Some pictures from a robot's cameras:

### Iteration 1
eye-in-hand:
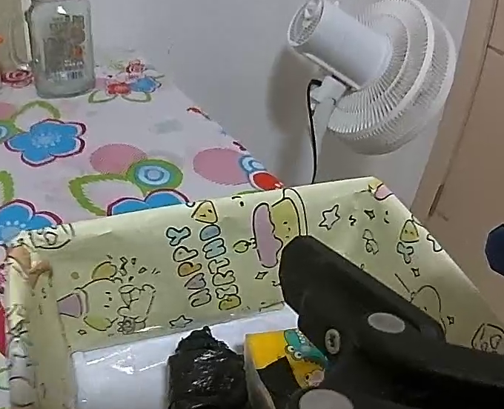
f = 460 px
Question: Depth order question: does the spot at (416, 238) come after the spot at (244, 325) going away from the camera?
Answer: No.


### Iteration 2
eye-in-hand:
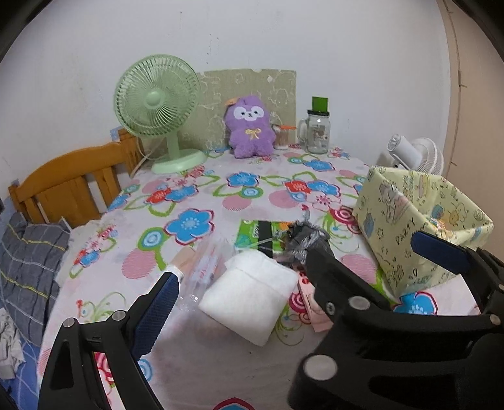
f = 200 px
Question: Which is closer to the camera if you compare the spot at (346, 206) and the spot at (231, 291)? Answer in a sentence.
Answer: That's the spot at (231, 291).

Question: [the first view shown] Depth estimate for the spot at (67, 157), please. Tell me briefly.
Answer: 16.1 inches or so.

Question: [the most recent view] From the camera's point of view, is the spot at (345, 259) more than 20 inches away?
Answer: No.

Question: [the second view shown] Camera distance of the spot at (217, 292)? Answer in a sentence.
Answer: It's about 6.8 inches away.

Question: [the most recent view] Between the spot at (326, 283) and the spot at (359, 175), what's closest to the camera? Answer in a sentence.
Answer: The spot at (326, 283) is closer to the camera.

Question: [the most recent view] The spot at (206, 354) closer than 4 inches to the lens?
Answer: No.

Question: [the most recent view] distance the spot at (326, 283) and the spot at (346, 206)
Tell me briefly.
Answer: About 12.0 inches, straight-line.

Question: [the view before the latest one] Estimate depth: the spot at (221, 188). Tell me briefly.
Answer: Roughly 15.8 inches from the viewpoint.

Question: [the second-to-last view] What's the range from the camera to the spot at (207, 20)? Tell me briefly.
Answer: Approximately 28.4 inches.

